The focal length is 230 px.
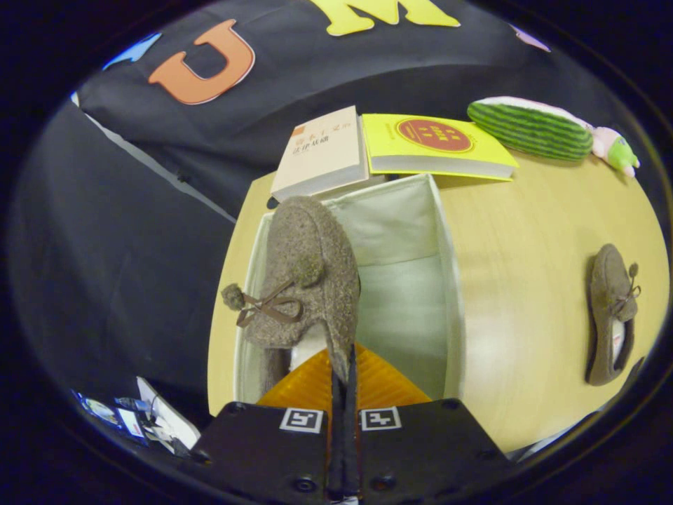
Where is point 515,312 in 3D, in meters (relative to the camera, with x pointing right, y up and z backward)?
(0.227, -0.087, -0.208)

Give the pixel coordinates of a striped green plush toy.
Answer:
[538,130]

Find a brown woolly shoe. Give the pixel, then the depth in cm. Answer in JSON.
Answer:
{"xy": [306, 280], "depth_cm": 12.9}

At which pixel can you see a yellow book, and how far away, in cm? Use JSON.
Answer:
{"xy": [436, 144], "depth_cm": 29.2}

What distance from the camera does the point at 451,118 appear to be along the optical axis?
0.445 metres

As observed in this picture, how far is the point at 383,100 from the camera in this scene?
1.432ft

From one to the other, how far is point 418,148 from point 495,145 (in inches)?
7.21

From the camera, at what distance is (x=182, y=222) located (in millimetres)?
730

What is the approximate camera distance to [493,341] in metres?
0.206

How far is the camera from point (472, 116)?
31.8 centimetres

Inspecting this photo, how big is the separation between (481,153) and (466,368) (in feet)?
1.218

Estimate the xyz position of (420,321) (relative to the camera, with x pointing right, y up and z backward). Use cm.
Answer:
(10.6, -10.0, -25.9)

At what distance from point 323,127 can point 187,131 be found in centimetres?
50.4

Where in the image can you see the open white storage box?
(446, 280)

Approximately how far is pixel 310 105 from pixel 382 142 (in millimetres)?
334

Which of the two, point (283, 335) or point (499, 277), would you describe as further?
point (499, 277)

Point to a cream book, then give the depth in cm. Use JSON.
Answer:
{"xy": [320, 151], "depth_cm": 35.5}

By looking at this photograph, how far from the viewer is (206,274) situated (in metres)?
0.822

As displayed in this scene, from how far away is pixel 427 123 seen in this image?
1.102 ft

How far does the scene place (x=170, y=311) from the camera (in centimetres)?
66.2

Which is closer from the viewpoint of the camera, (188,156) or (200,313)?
(188,156)

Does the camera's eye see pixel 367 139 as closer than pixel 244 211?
Yes
